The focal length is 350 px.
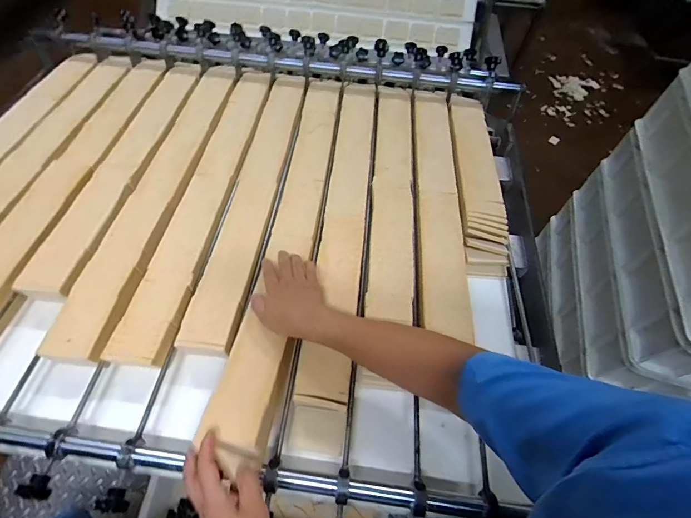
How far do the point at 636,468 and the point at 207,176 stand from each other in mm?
725

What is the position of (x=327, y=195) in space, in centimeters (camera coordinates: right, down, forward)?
(-3.4, -12.3, 67.3)

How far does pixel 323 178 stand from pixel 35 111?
0.665 m

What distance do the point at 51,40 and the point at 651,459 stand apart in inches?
51.81

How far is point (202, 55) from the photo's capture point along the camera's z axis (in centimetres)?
84.4

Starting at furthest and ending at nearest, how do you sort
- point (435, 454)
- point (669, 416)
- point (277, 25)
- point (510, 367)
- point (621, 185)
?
point (277, 25), point (621, 185), point (435, 454), point (510, 367), point (669, 416)

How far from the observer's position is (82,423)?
19.44 inches

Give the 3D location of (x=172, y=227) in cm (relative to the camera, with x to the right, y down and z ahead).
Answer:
(-31.2, -5.7, 62.7)

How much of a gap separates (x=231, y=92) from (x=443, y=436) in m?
0.836

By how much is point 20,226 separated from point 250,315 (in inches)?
18.28

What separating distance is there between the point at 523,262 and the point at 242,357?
543 mm

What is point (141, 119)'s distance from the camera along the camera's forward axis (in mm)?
767

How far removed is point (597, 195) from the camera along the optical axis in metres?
1.043

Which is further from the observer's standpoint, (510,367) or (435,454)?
(435,454)

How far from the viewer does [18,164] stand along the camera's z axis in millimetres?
687

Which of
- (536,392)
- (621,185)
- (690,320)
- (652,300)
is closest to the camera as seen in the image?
(536,392)

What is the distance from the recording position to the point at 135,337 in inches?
20.23

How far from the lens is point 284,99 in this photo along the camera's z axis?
82.0 cm

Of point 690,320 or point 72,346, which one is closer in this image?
point 72,346

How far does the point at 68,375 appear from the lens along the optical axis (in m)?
0.545

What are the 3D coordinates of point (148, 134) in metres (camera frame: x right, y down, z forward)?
(-0.422, -0.266, 0.745)

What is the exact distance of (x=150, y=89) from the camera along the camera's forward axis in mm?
817
